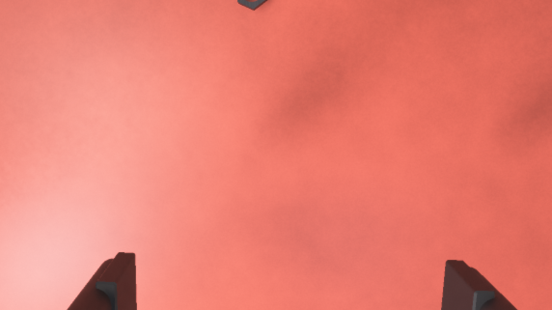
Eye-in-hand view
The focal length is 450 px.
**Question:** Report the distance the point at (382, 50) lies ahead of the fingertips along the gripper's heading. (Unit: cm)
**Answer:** 8.0 centimetres

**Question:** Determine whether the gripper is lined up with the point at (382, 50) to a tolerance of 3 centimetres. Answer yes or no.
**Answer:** No

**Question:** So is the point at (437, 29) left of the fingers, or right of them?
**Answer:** Right

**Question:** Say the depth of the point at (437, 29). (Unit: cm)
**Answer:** 19.8 centimetres

